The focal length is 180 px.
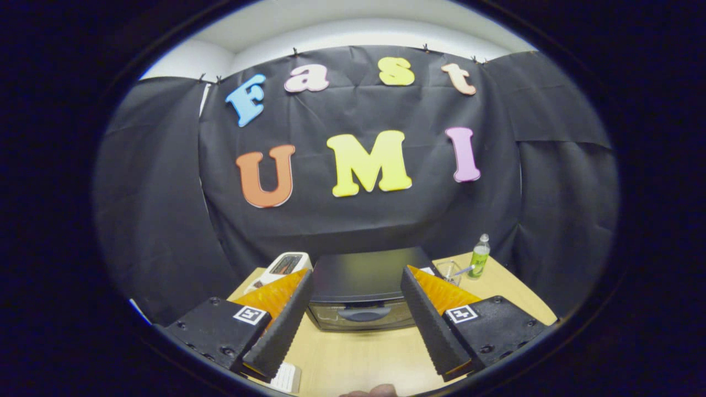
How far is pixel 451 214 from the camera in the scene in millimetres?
808

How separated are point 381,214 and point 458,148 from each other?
55.5 centimetres

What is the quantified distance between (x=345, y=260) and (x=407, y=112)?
0.814 m

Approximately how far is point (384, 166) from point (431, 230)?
0.430m

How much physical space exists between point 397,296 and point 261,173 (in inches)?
32.04

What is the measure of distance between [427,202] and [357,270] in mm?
526

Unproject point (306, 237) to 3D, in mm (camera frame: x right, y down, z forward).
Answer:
(-242, 195, 794)

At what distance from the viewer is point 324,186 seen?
2.575 feet

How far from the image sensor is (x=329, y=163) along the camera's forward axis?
781 mm

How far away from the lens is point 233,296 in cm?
46.1

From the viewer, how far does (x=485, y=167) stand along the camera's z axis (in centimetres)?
78.1

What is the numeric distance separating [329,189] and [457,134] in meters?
0.730

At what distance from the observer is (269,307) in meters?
0.077

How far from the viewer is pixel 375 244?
807 mm

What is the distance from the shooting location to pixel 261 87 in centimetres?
70.7

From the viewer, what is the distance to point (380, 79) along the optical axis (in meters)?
0.728

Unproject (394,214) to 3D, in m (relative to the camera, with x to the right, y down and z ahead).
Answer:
(0.162, 0.068, 0.800)

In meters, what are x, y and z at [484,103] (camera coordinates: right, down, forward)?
(0.795, -0.699, 0.711)
